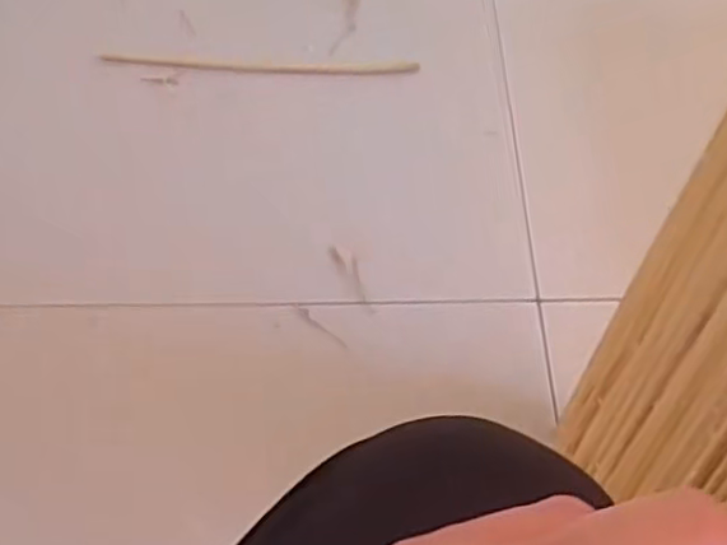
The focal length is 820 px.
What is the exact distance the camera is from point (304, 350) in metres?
0.743

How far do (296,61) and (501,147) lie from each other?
0.764 ft

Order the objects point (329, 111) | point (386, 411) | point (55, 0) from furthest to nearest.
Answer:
point (55, 0)
point (329, 111)
point (386, 411)

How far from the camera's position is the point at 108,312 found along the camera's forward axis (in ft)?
2.351

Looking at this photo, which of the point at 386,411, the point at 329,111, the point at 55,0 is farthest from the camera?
the point at 55,0

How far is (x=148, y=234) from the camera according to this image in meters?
0.745

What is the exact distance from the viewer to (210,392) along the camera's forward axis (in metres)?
0.727

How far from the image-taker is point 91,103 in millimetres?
806

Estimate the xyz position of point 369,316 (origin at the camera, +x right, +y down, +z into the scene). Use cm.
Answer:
(0.6, 4.0, 75.0)

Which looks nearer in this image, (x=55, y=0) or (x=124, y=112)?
(x=124, y=112)

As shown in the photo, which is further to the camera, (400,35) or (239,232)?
(400,35)

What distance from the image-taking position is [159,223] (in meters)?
0.751

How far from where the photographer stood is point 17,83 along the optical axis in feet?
2.688

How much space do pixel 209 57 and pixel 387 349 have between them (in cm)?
36.7

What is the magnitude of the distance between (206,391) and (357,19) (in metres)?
0.435

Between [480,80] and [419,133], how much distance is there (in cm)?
9.2

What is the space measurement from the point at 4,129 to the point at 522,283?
0.516m

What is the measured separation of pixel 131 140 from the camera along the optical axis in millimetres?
780

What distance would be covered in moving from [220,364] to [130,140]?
0.235 meters

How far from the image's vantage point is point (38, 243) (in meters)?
0.711

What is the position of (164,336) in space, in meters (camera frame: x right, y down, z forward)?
(-0.178, 0.058, 0.729)

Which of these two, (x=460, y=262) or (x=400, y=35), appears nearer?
(x=460, y=262)

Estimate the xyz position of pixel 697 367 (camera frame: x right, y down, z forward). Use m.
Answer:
(0.164, 0.047, 0.411)
